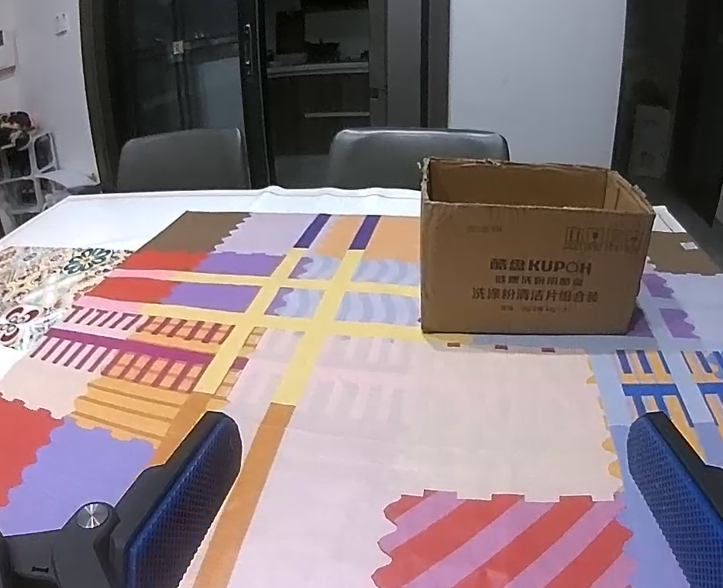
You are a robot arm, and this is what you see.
Prompt: Which of these two is further from the camera: pixel (666, 445), the cardboard box at (537, 250)?
Response: The cardboard box at (537, 250)

Prompt: Is the camera more than 1 metre away from pixel (649, 49)? (yes/no)
Response: Yes

Prompt: For the log: distance between pixel (286, 157) and pixel (219, 41)? Answer in m. Roughly is fine.
Response: About 2.00 metres

Prompt: In terms of depth, which comes first from the camera: pixel (326, 454) or pixel (646, 47)?
Response: Pixel (326, 454)

Prompt: How far does pixel (286, 157) lie from the point of view of this shot? Answer in m. Roughly is fine.
Response: About 3.64 metres

Prompt: Of pixel (475, 185) and pixel (219, 41), which has the smaller depth?
Response: Pixel (475, 185)

